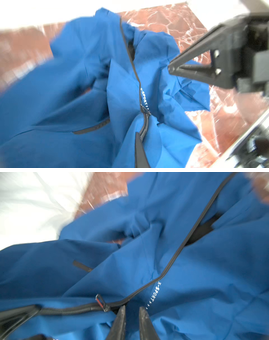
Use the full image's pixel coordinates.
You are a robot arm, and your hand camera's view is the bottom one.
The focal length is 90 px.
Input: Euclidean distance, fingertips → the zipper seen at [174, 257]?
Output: roughly 15.1 cm
